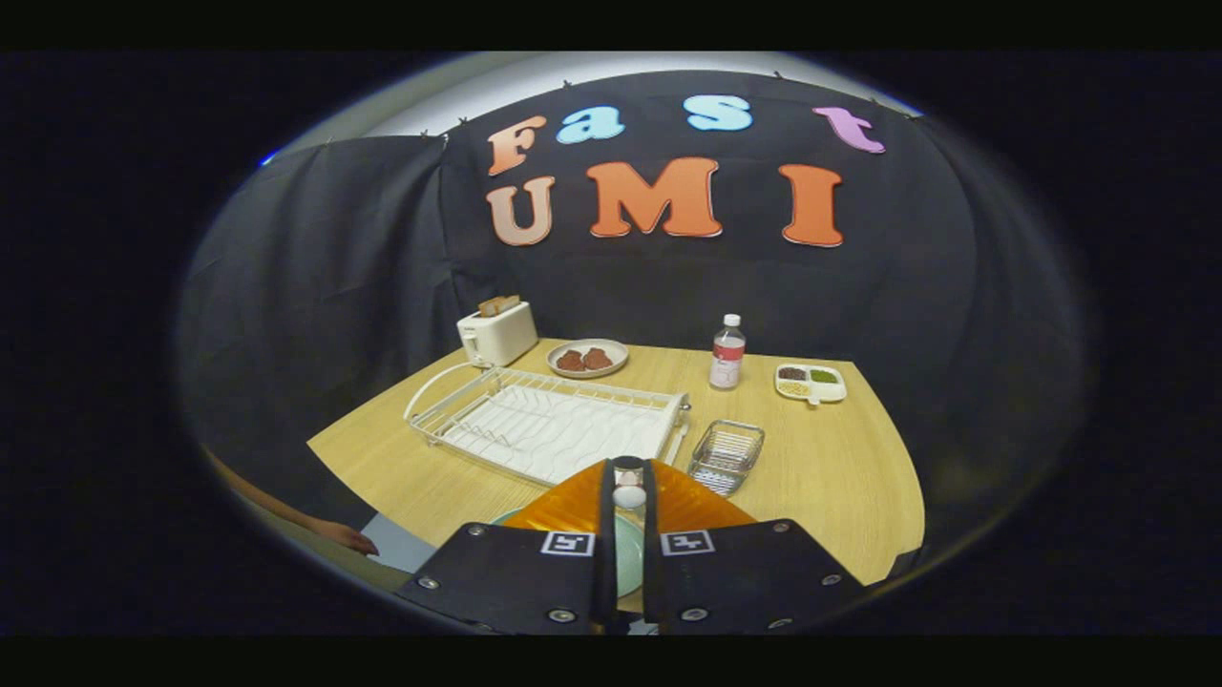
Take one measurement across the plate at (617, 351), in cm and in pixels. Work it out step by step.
Real span ≈ 20.2 cm
Edge pixels: (546, 358), (626, 358)
Span in pixels = 626 - 546 = 80 px
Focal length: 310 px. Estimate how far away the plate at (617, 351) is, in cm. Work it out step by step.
Depth = focal length * real span / span in pixels = 310 * 20.2 / 80 = 78.3 cm
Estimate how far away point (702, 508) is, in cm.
9.3
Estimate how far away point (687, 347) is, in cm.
83.6
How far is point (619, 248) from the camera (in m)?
0.78
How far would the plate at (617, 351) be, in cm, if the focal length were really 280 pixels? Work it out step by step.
Depth = focal length * real span / span in pixels = 280 * 20.2 / 80 = 70.7 cm
